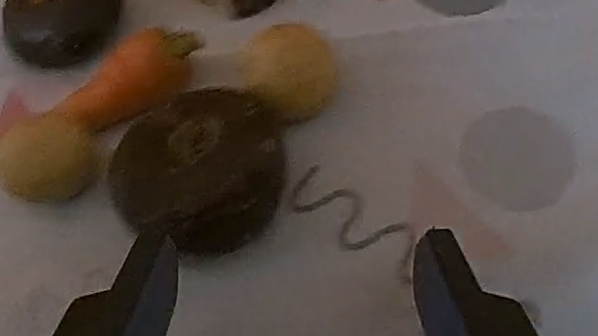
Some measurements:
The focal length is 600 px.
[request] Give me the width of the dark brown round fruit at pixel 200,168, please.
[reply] 4.2 centimetres
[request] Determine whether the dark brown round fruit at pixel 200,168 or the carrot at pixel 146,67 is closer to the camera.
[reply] The dark brown round fruit
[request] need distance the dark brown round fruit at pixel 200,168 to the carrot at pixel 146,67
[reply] 4.5 centimetres
